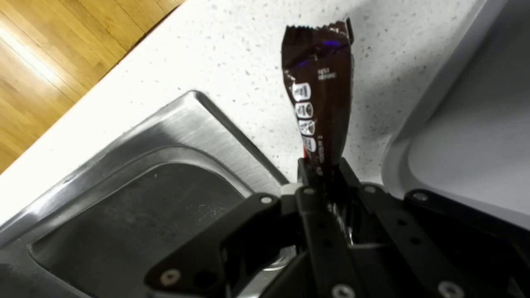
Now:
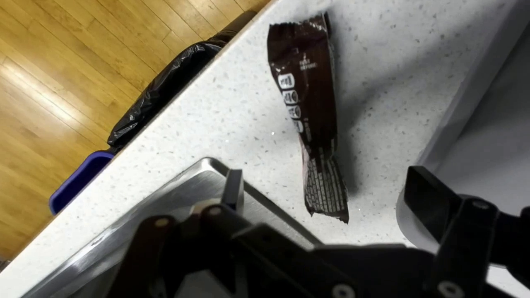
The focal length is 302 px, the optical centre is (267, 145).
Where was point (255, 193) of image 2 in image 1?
[240, 135]
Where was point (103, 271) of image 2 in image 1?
[74, 213]
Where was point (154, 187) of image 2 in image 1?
[135, 121]
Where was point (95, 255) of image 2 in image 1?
[67, 194]
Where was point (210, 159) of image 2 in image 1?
[197, 92]
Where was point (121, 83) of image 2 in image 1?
[110, 43]
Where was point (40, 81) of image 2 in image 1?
[24, 31]
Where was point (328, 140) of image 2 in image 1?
moved
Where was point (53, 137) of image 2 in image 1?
[33, 93]
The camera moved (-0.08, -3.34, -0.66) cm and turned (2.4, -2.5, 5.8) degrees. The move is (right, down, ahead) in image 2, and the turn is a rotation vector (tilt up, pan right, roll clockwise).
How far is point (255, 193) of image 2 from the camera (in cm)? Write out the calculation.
In image 1: (240, 135)
Lens distortion: small
With the camera's turn undone = (240, 135) rotated by (-2.4, 2.5, -5.8) degrees = (253, 150)
Disparity in y = 150 - 193 = -43 px
Pixels from centre = 150 - 145 = 5 px
Depth = (focal length * move down - pixels from centre * move ahead) / disparity = (302 * (-3.34) - 5 * (-0.66)) / (-43) = (-1008.68 - (-3.3)) / (-43) = -1005.38 / (-43) = 23.4 cm
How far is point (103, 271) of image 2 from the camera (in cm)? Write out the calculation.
In image 1: (74, 213)
Lens distortion: small
With the camera's turn undone = (74, 213) rotated by (-2.4, 2.5, -5.8) degrees = (98, 243)
Disparity in y = 243 - 271 = -28 px
Pixels from centre = 243 - 145 = 98 px
Depth = (focal length * move down - pixels from centre * move ahead) / disparity = (302 * (-3.34) - 98 * (-0.66)) / (-28) = (-1008.68 - (-64.68)) / (-28) = -944 / (-28) = 33.7 cm
